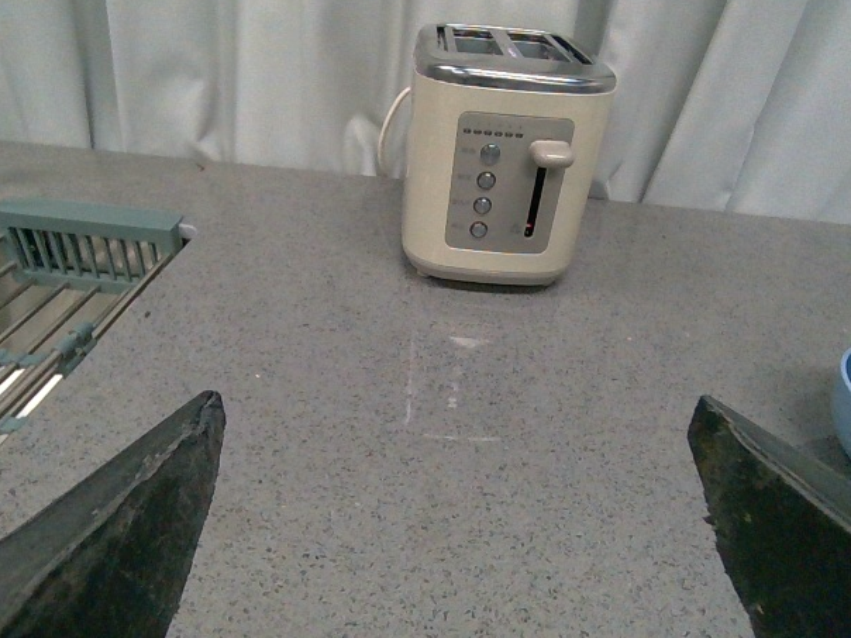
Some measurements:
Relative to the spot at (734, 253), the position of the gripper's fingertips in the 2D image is lower.
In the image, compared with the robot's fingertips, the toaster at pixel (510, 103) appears higher.
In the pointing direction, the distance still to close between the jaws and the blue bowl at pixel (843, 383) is 7.6 inches.
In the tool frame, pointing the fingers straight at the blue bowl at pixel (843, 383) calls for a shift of 10.3 inches to the right and 5.7 inches down.
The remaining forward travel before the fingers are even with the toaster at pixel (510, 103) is 13.2 inches.
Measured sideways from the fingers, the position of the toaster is 2.7 inches to the right.
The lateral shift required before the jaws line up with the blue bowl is 10.3 inches to the right.
